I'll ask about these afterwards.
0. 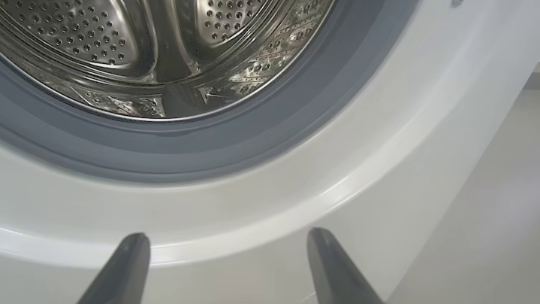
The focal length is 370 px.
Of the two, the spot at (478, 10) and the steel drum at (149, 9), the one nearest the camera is the spot at (478, 10).
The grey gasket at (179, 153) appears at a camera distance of 28.9 cm.
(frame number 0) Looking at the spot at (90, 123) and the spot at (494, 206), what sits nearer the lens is the spot at (90, 123).
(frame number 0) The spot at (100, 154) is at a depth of 26.1 cm.
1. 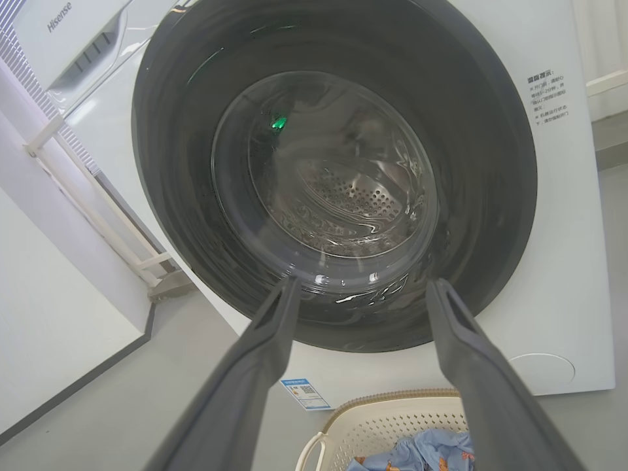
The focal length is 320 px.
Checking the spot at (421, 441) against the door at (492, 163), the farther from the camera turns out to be the spot at (421, 441).
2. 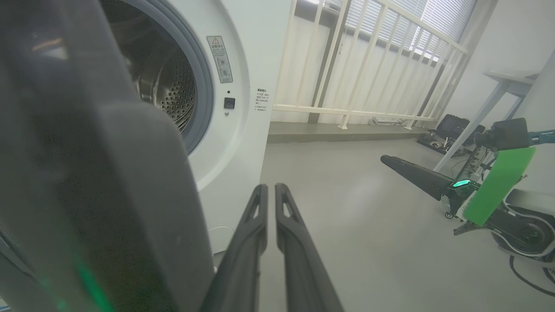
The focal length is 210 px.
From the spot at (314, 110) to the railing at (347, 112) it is 33.1 cm.
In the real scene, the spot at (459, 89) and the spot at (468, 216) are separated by 281.7 cm, point to point.
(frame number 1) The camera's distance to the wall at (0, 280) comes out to 138.1 cm.
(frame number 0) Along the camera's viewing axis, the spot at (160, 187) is 29.2 cm out.
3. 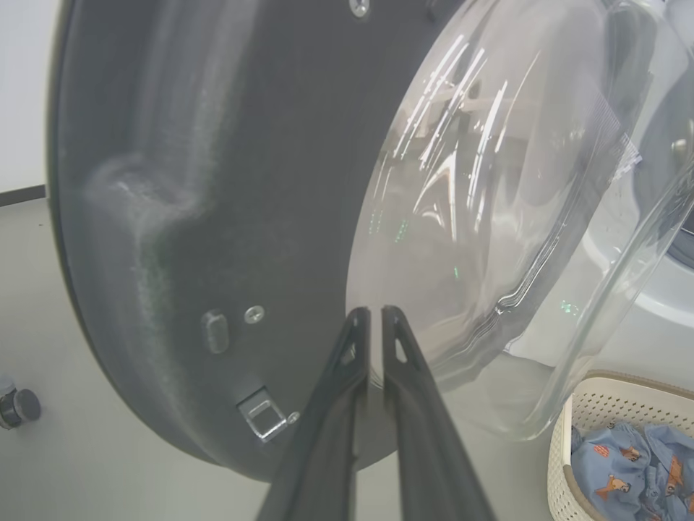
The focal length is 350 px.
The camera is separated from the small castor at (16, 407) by 66.1 cm.
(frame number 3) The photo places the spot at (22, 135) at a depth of 112.2 cm.
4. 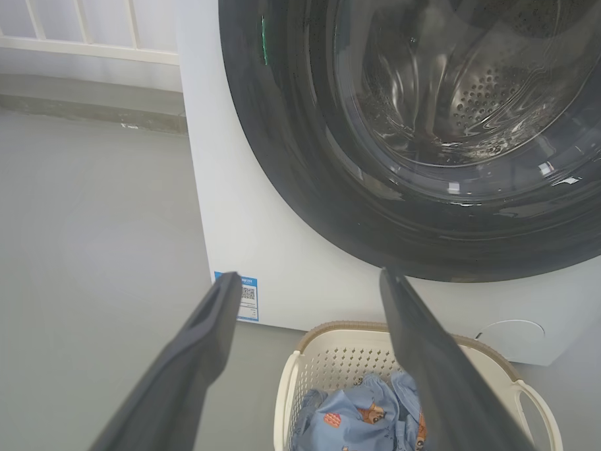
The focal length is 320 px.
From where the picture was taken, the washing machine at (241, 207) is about 42.3 cm away.
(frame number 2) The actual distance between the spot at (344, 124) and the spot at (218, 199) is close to 156.8 cm.
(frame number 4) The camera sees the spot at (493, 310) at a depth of 46.3 cm.
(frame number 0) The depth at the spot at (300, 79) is 31.9 cm.
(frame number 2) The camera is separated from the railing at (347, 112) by 181.6 cm.
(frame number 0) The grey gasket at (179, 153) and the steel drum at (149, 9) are 34.1 cm apart.
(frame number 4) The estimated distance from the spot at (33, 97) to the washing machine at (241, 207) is 129.9 cm.
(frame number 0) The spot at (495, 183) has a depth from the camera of 94.5 cm.
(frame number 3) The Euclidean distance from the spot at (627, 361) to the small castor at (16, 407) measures 107.6 cm.
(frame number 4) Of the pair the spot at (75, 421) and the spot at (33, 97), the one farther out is the spot at (33, 97).
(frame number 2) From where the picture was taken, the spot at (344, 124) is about 184.4 cm away.
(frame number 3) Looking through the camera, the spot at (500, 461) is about 54.8 cm away.
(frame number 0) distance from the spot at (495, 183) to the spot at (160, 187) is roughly 91.5 cm
